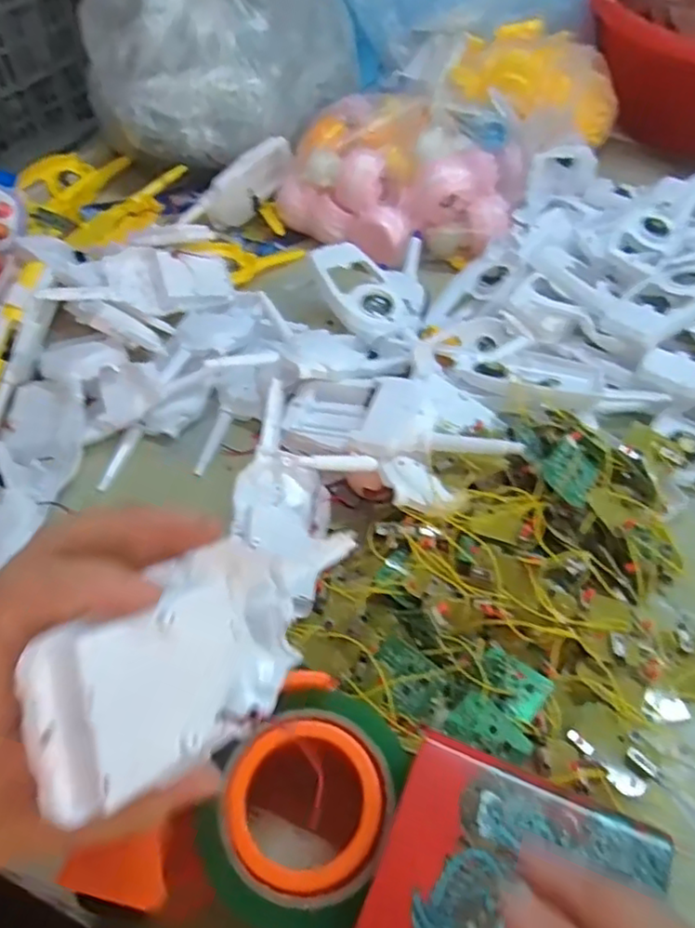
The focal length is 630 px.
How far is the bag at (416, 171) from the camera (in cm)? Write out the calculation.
Edges: (282, 180), (525, 180)
Physical span ≈ 24.7 cm
Span in the image = 525 - 282 = 243 px
Depth = focal length * physical span / span in the image = 630 * 24.7 / 243 = 64.0 cm
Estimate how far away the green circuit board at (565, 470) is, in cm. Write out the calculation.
Edges: (581, 436), (543, 480)
Physical span ≈ 3.8 cm
Span in the image = sqrt((581 - 543)^2 + (480 - 436)^2) = 58 px
Depth = focal length * physical span / span in the image = 630 * 3.8 / 58 = 41.3 cm
